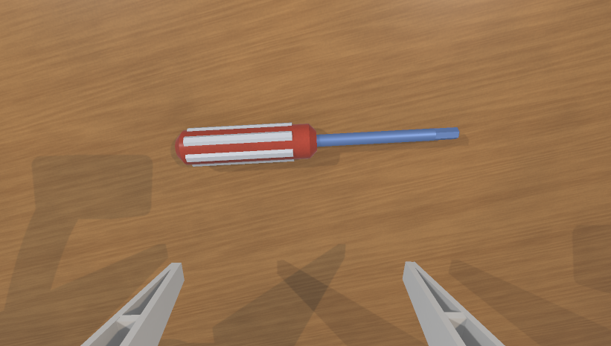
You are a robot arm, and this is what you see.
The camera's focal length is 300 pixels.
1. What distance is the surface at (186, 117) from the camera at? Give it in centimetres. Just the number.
13.3
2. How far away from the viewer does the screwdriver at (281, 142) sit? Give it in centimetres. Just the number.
12.2
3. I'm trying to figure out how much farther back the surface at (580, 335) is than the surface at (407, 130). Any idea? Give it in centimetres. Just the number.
6.0
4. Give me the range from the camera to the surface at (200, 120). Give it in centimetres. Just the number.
13.4
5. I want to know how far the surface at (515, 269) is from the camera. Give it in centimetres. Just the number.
16.7
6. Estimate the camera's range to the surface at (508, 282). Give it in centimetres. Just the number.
17.1
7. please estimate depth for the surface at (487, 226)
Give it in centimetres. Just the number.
15.7
